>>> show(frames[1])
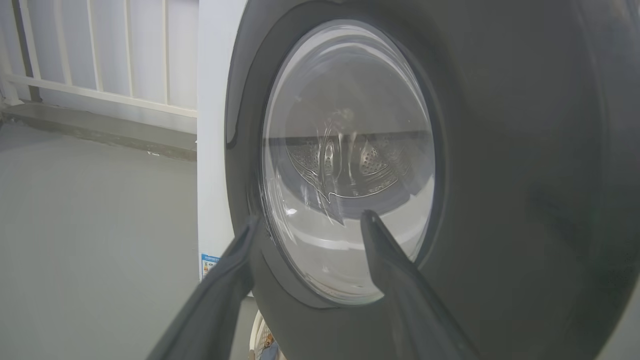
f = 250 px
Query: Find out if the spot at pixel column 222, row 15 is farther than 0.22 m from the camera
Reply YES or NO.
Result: YES
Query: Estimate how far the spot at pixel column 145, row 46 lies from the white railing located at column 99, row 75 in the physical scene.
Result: 0.327 m
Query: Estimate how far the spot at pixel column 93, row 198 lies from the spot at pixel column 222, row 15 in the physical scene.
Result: 0.909 m
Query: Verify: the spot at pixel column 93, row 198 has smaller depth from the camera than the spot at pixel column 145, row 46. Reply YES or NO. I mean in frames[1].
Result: YES
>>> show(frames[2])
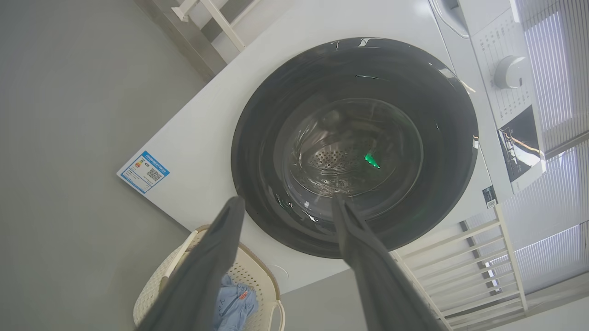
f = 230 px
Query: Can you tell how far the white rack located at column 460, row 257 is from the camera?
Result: 1.789 m
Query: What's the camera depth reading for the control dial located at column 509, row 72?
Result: 0.367 m
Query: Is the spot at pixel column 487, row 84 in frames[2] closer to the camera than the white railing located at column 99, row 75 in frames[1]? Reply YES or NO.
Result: YES
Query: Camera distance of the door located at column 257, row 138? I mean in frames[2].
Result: 0.430 m
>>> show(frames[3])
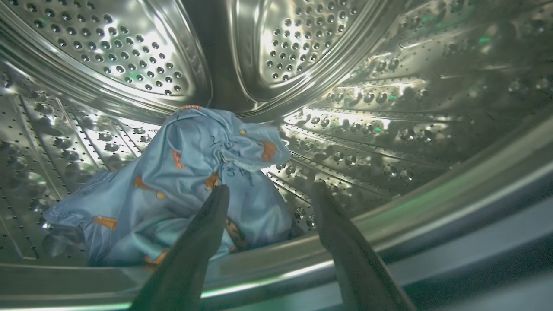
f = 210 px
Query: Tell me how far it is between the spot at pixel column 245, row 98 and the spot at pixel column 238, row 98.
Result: 0.010 m
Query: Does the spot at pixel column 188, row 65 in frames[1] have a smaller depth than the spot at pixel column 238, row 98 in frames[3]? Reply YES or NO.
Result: NO
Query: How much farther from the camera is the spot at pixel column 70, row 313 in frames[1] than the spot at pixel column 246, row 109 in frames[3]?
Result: 0.171 m
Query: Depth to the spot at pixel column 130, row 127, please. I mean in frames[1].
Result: 1.393 m
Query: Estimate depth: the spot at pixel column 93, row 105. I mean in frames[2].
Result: 0.577 m
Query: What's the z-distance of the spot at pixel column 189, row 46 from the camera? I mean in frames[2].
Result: 1.066 m
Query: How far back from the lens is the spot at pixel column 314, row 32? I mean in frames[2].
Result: 0.357 m
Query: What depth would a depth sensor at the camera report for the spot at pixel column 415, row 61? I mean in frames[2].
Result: 0.349 m
